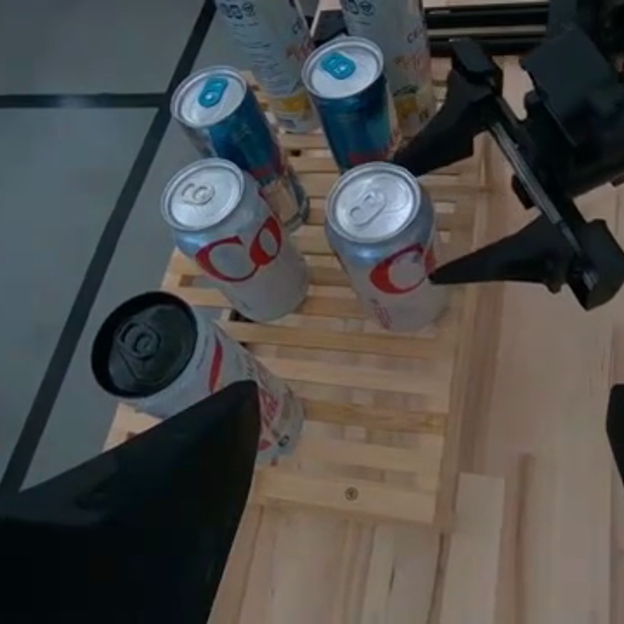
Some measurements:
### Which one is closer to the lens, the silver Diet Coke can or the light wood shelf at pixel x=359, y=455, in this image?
silver Diet Coke can

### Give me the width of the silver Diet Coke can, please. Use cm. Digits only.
5.6

